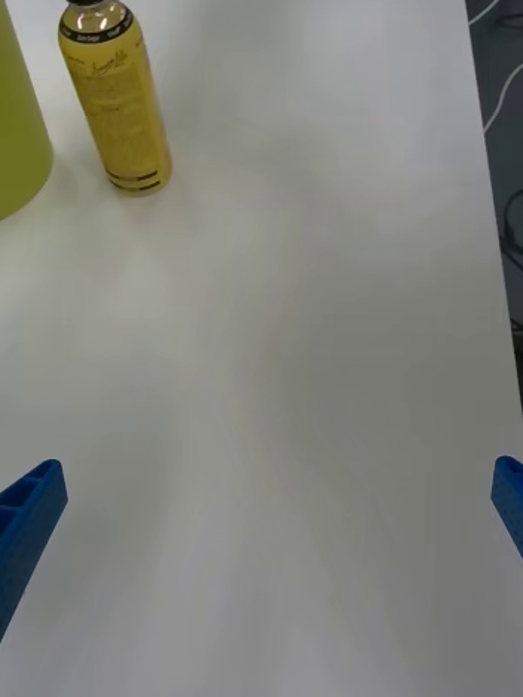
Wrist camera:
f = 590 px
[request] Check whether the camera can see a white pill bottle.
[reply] no
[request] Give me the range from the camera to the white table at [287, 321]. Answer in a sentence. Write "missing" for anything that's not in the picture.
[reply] I'd estimate 47.8cm.
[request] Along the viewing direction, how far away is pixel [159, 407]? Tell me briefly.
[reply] About 45.4cm.
